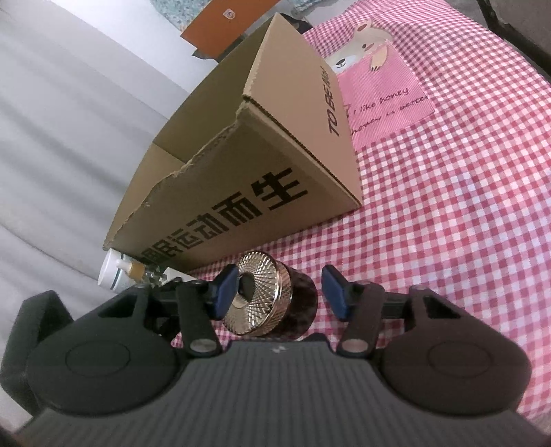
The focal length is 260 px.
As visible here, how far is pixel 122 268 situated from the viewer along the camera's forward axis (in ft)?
0.786

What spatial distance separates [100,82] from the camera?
1.094 m

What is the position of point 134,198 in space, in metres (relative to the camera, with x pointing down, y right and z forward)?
(-0.020, -0.221, 0.340)

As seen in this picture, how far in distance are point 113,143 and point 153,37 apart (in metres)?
0.749

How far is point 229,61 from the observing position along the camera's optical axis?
0.938ft

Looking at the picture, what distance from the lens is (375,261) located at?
0.147 m

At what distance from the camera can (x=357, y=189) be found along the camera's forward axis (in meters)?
0.174

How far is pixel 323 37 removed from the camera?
0.359m

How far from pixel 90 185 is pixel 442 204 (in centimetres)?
137.6

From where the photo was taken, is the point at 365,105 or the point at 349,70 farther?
the point at 349,70

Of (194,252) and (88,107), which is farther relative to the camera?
(88,107)

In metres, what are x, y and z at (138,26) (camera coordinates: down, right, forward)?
(-1.176, -0.911, 1.113)

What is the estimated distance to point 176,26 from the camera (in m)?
1.362

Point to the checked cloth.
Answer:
[447, 206]

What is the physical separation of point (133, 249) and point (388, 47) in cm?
37.3

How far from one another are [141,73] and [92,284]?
1.159 metres

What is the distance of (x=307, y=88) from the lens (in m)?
0.175

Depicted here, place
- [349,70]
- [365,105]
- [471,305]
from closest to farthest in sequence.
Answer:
[471,305]
[365,105]
[349,70]
